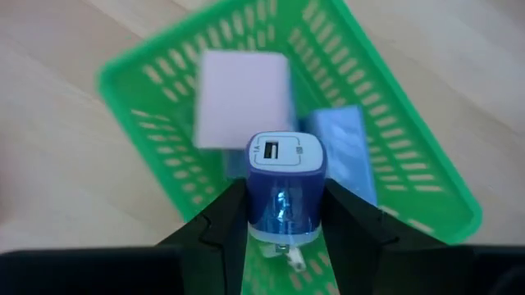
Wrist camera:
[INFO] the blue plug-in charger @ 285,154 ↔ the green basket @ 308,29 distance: 0.081 m.
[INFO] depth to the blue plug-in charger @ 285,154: 0.094 m.
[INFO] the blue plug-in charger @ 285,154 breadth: 0.026 m.
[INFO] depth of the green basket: 0.140 m.
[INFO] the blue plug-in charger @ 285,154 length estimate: 0.041 m.
